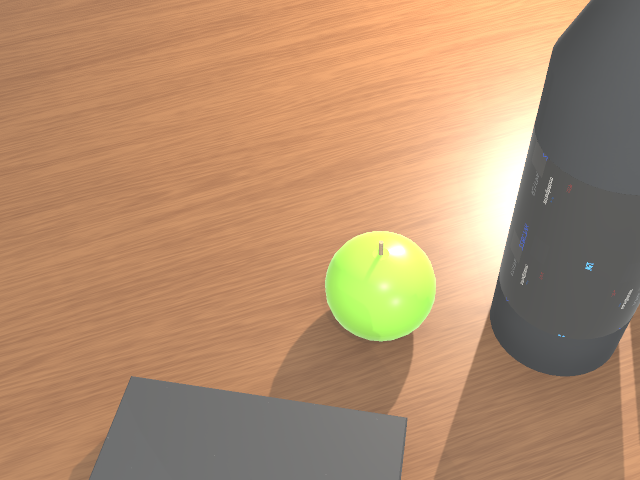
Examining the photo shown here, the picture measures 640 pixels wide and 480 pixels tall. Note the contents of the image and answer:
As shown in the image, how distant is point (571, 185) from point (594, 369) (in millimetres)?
151

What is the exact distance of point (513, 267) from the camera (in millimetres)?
363

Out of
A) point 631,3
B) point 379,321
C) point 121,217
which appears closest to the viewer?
point 631,3

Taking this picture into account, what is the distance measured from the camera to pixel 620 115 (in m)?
0.258

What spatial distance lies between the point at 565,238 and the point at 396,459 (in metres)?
0.134

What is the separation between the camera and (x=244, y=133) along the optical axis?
549 mm

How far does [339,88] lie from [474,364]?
0.278 m

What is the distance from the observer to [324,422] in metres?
0.353

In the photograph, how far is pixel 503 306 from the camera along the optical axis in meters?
0.391

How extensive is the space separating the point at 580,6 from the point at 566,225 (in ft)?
1.359

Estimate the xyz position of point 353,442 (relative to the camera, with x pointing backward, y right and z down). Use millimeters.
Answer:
(-345, 17, 102)

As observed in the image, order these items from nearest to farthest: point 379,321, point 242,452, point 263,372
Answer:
point 242,452
point 379,321
point 263,372

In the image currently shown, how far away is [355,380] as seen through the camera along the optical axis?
401 mm

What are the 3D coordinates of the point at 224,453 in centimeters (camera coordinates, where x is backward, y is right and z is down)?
(-34.5, -4.8, 10.7)

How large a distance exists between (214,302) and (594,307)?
0.228 meters

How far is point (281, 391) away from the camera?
1.309 feet

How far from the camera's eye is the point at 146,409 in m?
0.363

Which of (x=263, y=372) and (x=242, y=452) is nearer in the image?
(x=242, y=452)

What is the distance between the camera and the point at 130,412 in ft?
1.189

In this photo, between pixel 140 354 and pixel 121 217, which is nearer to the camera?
pixel 140 354

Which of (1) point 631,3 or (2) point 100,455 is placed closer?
(1) point 631,3

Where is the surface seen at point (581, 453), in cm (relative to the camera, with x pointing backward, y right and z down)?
(-36.6, 13.9, 11.4)

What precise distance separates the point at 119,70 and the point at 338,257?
0.331 metres
